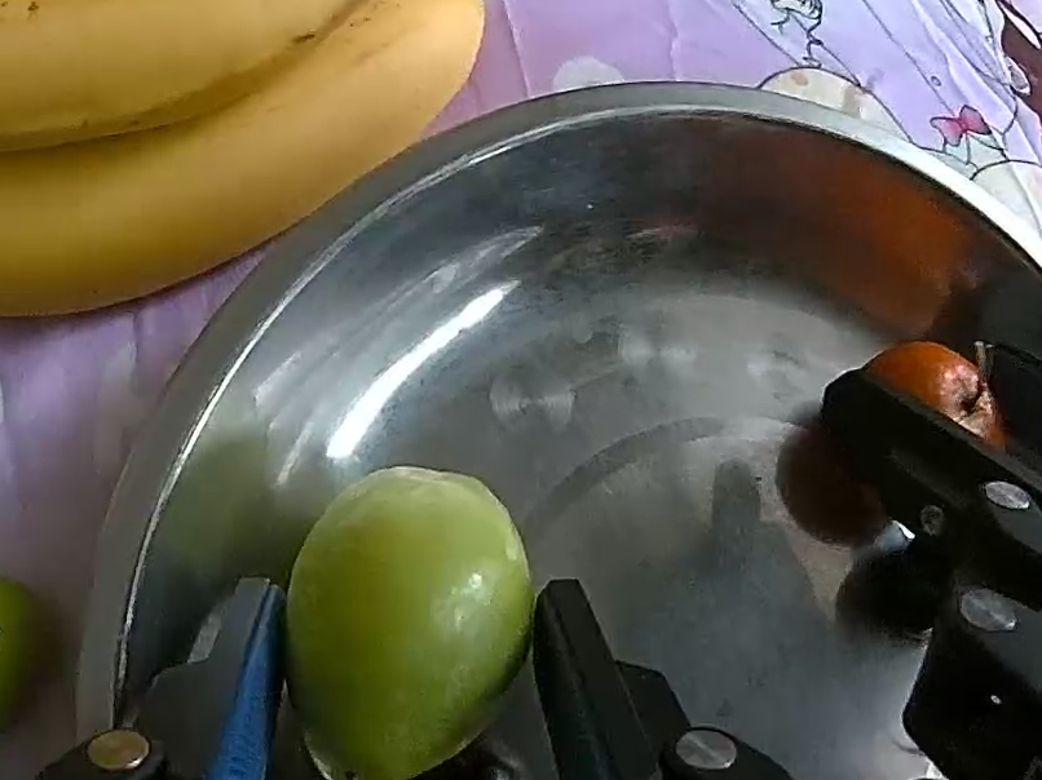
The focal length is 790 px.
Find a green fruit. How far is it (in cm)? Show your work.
Pixel: (410, 576)
Edge pixels: (287, 629), (529, 629)
Apparent size = 529 - 287 = 242 px
Real size ≈ 3.3 cm
Depth = focal length * real size / apparent size = 790 * 3.3 / 242 = 10.8 cm
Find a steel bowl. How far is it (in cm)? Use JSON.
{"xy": [590, 302], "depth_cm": 16.3}
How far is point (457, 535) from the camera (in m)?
0.103
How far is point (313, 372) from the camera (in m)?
0.137
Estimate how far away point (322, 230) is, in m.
0.132
